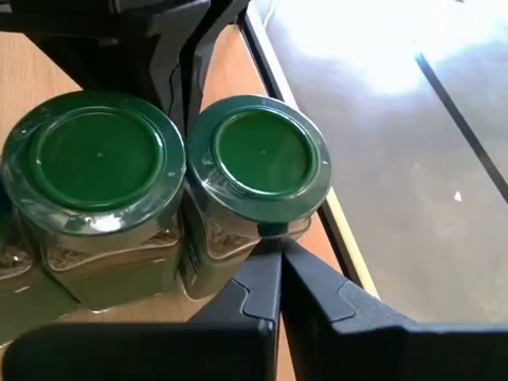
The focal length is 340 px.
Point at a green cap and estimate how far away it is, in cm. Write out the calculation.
Pixel: (93, 164)
Opposite edges: (1, 163), (183, 163)
Size in the image = 183 - 1 = 182 px
True size ≈ 4.5 cm
Depth = focal length * true size / size in the image = 340 * 4.5 / 182 = 8.4 cm
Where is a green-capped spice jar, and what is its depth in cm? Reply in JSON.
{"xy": [259, 168], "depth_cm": 10.4}
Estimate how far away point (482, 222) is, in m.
1.43
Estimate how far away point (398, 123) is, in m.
1.57
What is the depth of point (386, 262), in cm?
123.7
